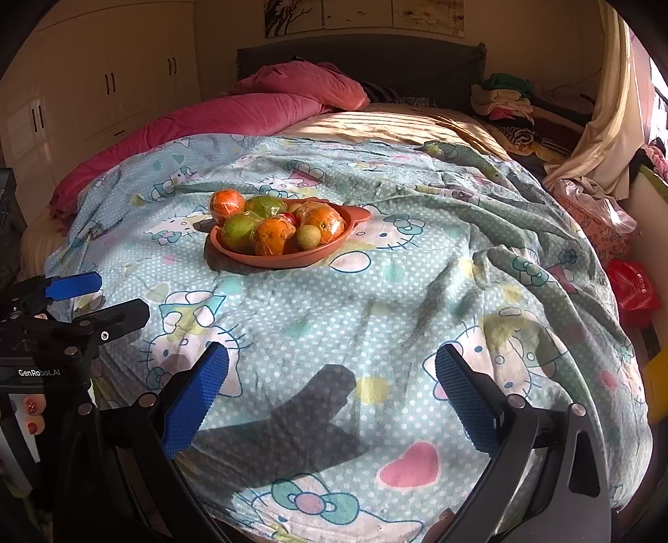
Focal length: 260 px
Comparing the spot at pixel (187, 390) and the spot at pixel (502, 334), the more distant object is the spot at pixel (502, 334).
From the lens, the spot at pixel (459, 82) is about 54in away.
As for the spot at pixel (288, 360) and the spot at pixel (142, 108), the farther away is the spot at pixel (142, 108).
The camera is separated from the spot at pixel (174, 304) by 8in.
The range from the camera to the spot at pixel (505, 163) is 16in.
